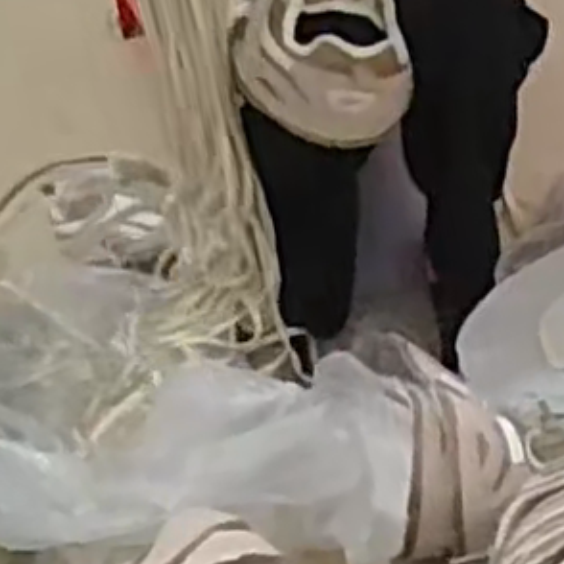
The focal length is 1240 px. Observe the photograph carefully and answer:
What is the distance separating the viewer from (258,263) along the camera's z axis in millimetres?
1150

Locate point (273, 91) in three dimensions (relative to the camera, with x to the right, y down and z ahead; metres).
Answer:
(-0.005, -0.146, 1.002)

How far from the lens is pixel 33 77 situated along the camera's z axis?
4.781 ft

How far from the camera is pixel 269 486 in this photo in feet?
2.89

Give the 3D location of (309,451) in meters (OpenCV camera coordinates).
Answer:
(0.020, 0.122, 0.895)

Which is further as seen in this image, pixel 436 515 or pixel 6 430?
pixel 6 430

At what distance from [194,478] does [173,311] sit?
348 mm

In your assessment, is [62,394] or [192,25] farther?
[62,394]

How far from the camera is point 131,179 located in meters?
1.43

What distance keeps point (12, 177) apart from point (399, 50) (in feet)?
2.09

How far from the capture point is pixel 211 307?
1.15 m

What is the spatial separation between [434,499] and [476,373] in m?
0.24

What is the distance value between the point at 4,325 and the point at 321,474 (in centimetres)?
50.9

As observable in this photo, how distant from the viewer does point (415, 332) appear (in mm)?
1291

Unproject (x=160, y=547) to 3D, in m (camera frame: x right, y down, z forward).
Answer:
(-0.084, 0.182, 0.850)

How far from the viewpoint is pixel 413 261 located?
127.2 cm

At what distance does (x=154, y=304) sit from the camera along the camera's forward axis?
120.4 centimetres

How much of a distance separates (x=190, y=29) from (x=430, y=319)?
44.9 cm

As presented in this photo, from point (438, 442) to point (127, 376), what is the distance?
33.7cm

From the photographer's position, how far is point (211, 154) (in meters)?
1.04
